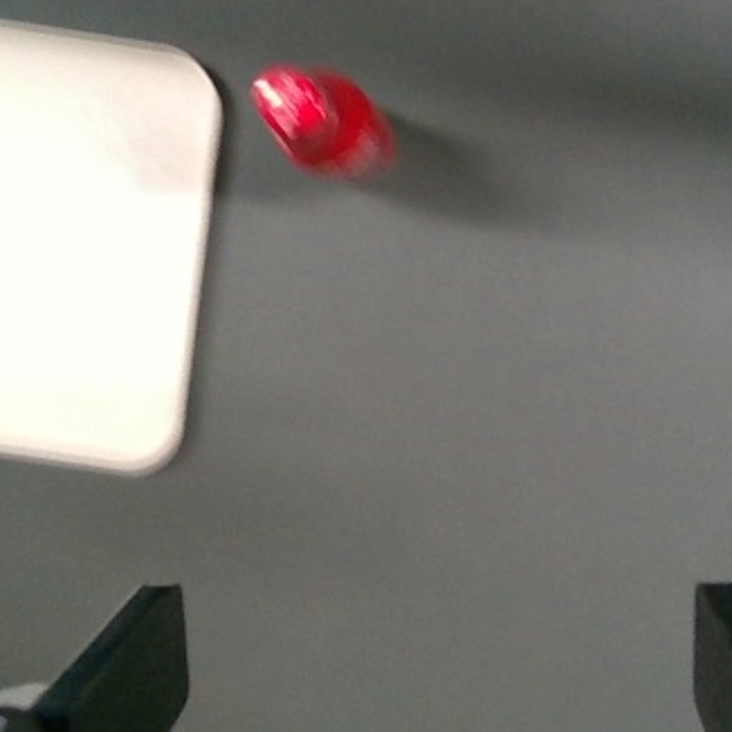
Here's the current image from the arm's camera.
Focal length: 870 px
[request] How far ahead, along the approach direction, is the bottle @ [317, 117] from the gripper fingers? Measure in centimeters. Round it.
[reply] 24 centimeters
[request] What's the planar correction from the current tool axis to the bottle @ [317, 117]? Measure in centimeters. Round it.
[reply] left by 6 centimeters, up by 11 centimeters
